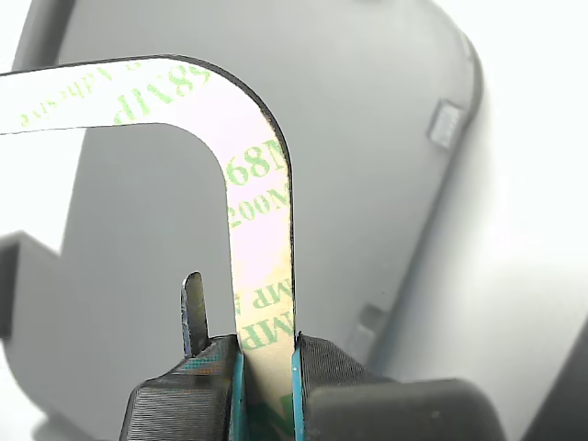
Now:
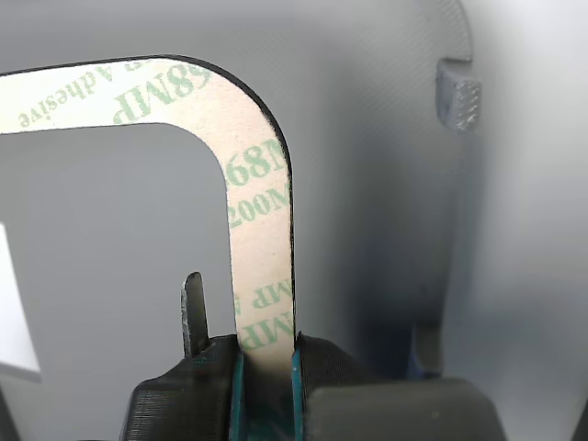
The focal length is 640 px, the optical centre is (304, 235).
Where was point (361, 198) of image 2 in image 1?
[358, 184]
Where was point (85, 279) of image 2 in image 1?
[135, 179]
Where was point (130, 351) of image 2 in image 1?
[142, 249]
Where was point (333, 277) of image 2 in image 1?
[317, 238]
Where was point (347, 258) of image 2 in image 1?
[332, 227]
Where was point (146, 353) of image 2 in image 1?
[153, 255]
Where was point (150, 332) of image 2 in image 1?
[164, 238]
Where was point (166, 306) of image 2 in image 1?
[187, 220]
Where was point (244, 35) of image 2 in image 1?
[324, 42]
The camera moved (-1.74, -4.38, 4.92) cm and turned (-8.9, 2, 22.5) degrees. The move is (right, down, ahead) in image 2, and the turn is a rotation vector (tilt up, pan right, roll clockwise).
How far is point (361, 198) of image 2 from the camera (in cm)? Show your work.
Match in image 1: (358, 184)
Lens distortion: small
With the camera's turn undone = (358, 184) rotated by (8.9, -2, -22.5) degrees = (293, 72)
Parallax in y = 72 − 198 = -126 px
Pixels from centre = 72 − 235 = -163 px
Depth = (focal length × move down − pixels from centre × move ahead) ÷ parallax = (640 × (-4.38) − (-163) × 4.92) ÷ (-126) = (-2803.2 − (-801.96)) ÷ (-126) = -2001.24 ÷ (-126) = 15.9 cm
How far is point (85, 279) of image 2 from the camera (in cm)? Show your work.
Match in image 1: (135, 179)
Lens distortion: too large to triangulate
Estimated depth ≈ 18.8 cm
